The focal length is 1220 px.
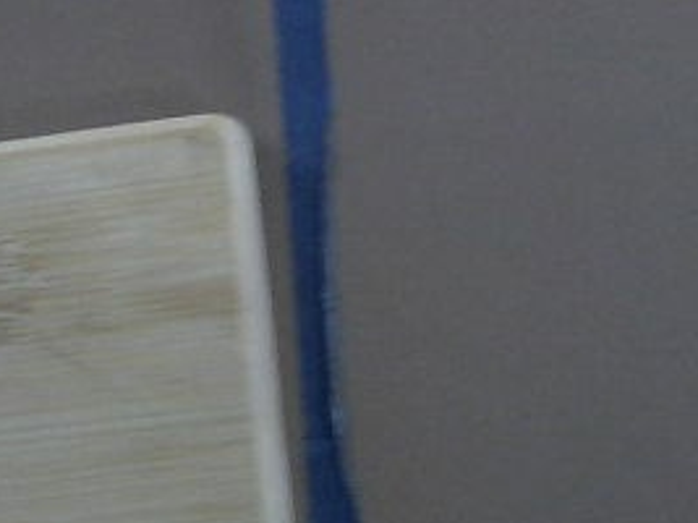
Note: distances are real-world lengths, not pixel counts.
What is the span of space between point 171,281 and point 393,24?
0.062 meters

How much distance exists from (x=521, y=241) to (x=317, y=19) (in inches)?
2.18

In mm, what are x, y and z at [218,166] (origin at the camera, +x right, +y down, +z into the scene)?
(-22, -16, 208)

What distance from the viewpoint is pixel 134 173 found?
8.21 inches

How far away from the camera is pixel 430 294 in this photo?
0.728 feet

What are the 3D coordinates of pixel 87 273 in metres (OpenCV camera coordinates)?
(-0.045, 0.002, 0.209)

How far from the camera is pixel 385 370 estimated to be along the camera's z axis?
0.222m

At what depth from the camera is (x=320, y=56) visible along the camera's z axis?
0.222 meters

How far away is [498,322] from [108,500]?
7.5 cm

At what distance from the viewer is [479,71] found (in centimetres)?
22.1

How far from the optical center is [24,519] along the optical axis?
0.695 ft

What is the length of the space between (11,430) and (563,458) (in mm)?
97

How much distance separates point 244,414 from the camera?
209mm

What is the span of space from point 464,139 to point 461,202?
0.011 metres

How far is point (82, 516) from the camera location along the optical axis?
0.693 ft

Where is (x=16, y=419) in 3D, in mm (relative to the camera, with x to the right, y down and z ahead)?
(-57, 27, 211)

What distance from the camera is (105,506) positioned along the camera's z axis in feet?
0.693

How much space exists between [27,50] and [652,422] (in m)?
0.133
